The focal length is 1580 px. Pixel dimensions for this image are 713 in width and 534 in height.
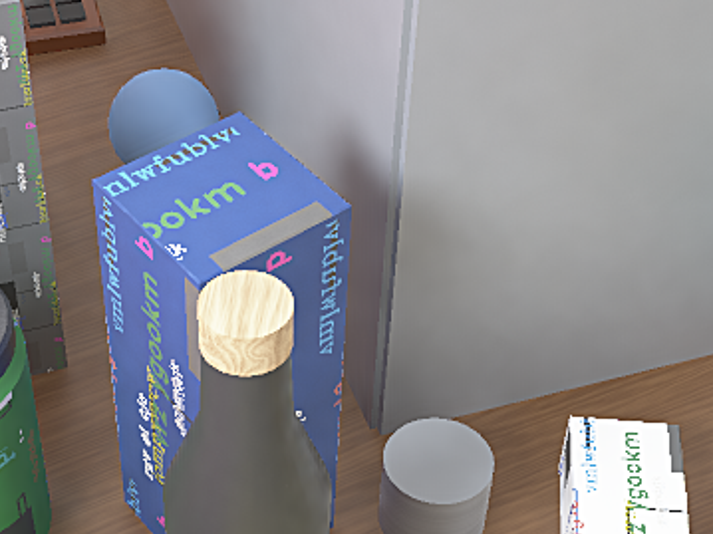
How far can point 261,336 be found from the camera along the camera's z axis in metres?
0.481

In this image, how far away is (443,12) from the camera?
59.3 centimetres

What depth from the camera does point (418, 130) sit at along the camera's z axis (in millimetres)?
629

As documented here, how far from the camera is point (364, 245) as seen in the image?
70.3 cm

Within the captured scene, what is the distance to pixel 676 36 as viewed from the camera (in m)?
0.644

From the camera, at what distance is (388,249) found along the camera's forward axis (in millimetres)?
677

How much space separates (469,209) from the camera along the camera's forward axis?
670mm

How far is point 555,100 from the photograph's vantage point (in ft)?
2.113
